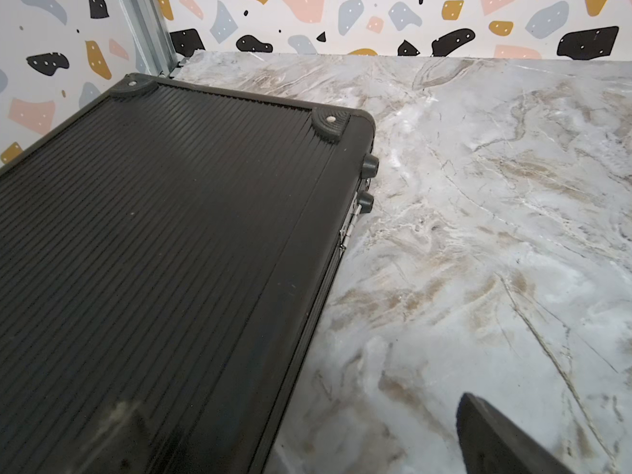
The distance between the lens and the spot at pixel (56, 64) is 31cm.
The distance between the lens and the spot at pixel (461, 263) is 21cm.
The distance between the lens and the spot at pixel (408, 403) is 16cm.
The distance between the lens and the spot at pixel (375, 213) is 24cm.
